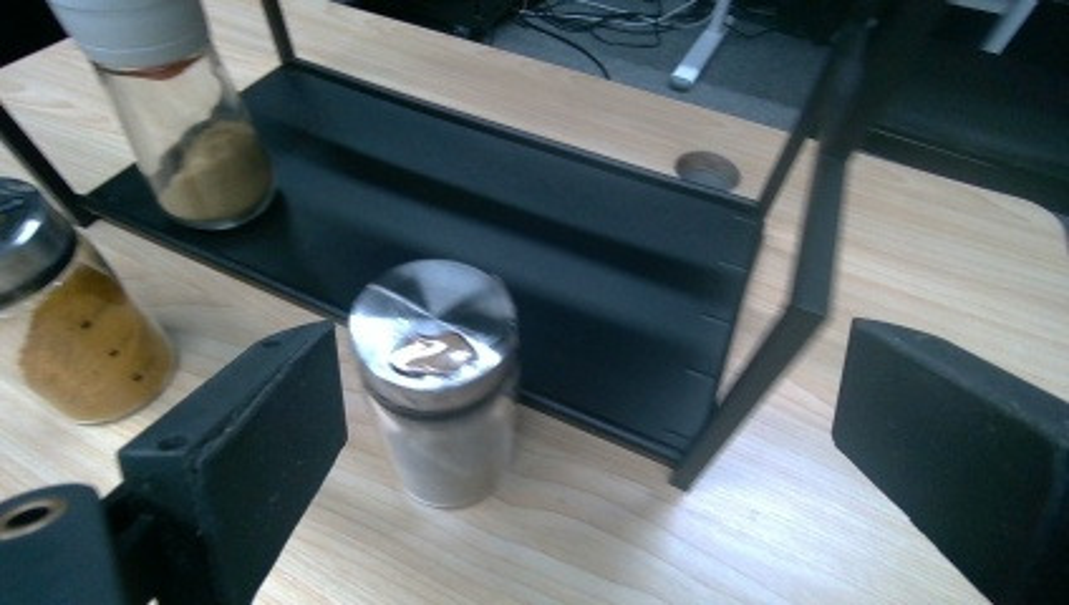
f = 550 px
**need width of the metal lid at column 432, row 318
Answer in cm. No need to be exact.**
~5 cm

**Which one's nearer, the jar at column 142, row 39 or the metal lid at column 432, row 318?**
the metal lid

